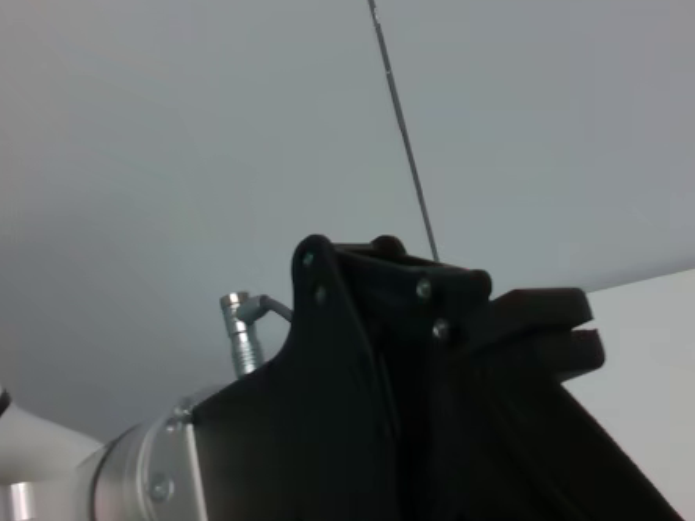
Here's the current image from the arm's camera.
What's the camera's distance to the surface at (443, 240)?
76.5 cm or so.
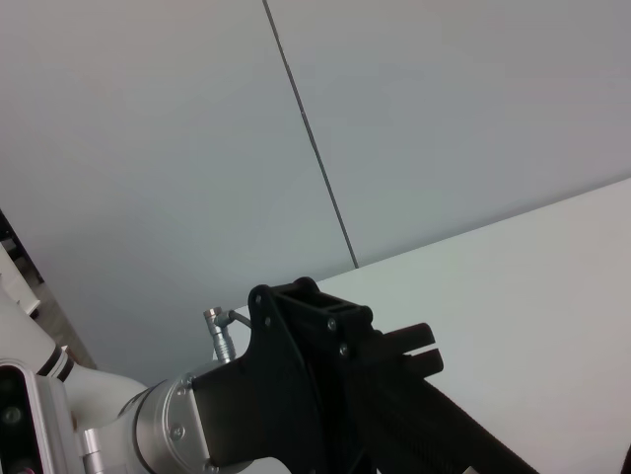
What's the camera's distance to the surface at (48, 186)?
72.8 cm or so.
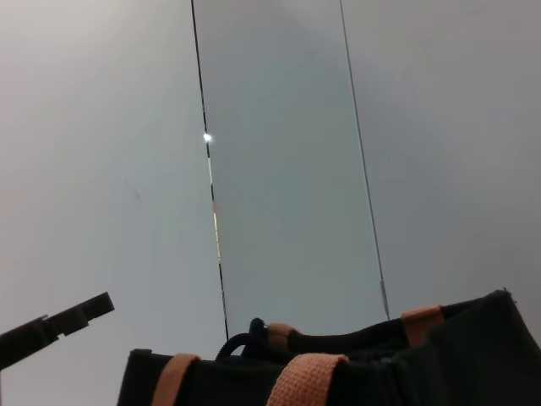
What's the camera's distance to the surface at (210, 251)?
101.8 cm or so.
